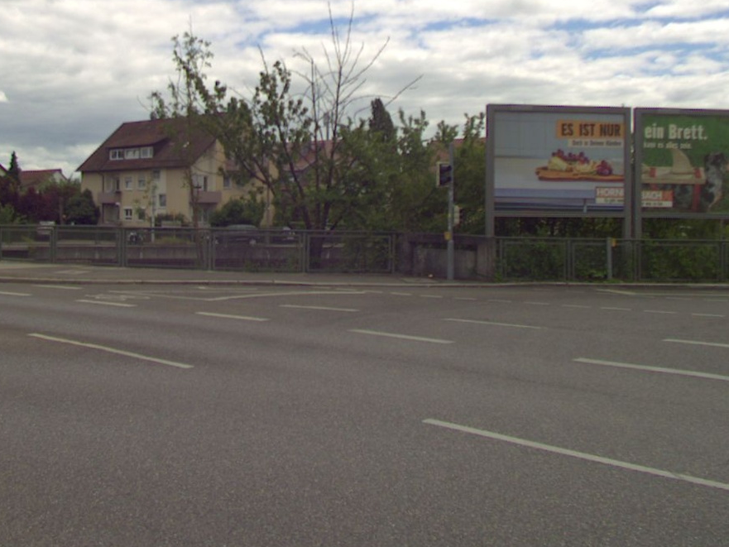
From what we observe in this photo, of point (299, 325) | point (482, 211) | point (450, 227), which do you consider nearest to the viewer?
point (299, 325)

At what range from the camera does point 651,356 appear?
968 cm

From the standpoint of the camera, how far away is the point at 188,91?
20904 mm

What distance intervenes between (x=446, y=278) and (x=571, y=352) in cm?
1196

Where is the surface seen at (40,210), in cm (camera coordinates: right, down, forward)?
(-2725, -504, 6633)

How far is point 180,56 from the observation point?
22004 millimetres

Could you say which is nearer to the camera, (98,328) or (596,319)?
(98,328)

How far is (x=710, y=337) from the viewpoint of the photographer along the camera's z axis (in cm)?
1183

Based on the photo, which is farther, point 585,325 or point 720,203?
point 720,203

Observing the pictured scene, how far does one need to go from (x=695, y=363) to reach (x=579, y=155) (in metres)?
13.7

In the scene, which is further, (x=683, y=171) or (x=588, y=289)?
(x=683, y=171)

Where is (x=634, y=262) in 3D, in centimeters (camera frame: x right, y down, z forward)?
(664, -31, 2217)

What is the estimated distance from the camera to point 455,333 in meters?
11.4

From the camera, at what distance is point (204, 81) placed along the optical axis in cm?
2178

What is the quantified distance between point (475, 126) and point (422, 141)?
141 cm

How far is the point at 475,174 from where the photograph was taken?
22.6 meters

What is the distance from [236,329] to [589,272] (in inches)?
519

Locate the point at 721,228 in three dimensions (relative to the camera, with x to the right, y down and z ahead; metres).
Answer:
(9.49, -1.26, 24.16)

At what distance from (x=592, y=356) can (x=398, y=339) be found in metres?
2.22

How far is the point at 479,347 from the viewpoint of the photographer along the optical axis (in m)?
10.1

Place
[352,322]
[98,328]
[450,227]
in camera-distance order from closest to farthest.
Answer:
[98,328] < [352,322] < [450,227]

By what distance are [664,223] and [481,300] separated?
8118 mm

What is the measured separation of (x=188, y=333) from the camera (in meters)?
10.3
